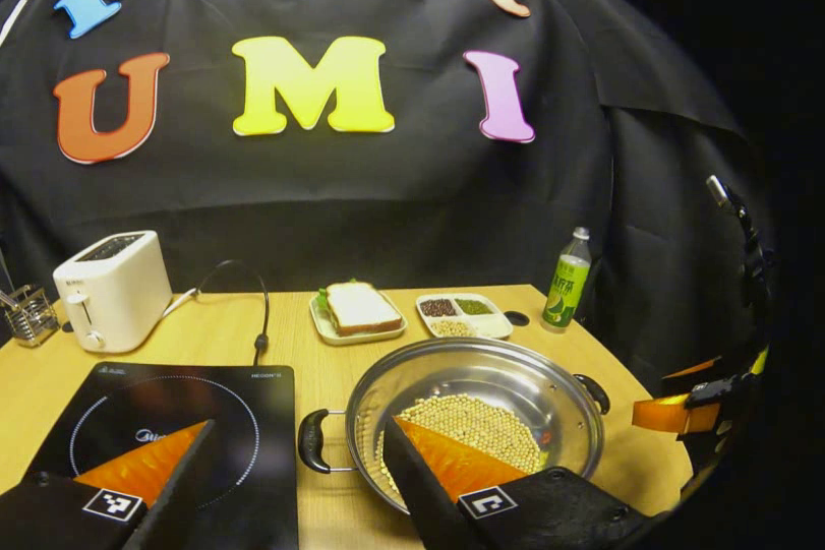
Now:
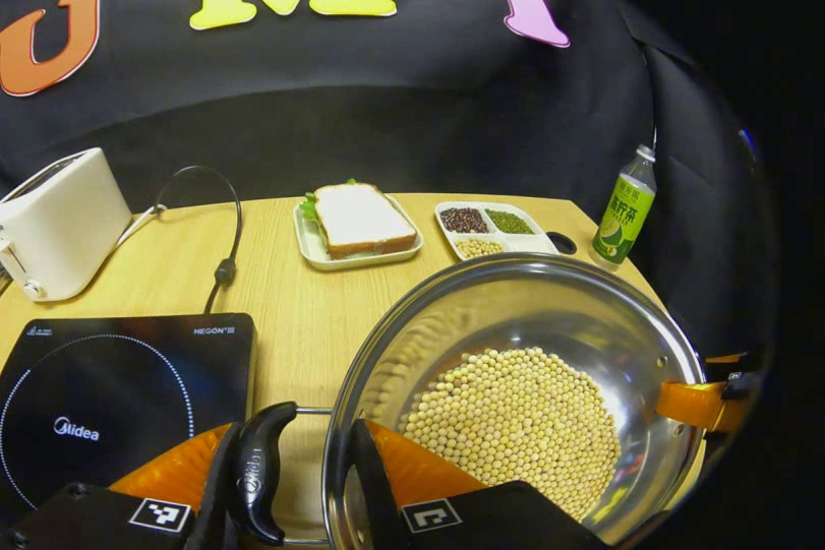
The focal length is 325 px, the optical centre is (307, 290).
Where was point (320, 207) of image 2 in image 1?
[331, 300]
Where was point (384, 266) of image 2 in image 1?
[378, 342]
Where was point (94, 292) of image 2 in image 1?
[146, 349]
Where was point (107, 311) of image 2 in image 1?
[167, 361]
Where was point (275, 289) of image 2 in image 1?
[298, 356]
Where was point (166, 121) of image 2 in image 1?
[207, 217]
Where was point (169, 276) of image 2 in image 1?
[213, 343]
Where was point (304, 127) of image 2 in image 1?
[317, 233]
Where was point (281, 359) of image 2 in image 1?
[307, 400]
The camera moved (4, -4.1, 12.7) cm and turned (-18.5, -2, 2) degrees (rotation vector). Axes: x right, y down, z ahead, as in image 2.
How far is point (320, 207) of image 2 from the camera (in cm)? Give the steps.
Match in image 1: (331, 300)
Lens distortion: too large to triangulate
Depth by eye ≈ 39.1 cm
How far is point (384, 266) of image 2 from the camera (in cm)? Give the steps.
Match in image 1: (378, 342)
Lens distortion: too large to triangulate
Depth by eye ≈ 36.5 cm
